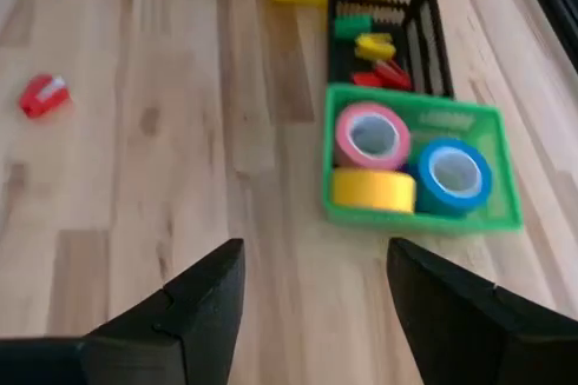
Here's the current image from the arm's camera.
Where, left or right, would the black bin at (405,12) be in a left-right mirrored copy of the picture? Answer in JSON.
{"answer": "left"}
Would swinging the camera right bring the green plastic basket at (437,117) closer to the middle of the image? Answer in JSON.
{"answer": "yes"}
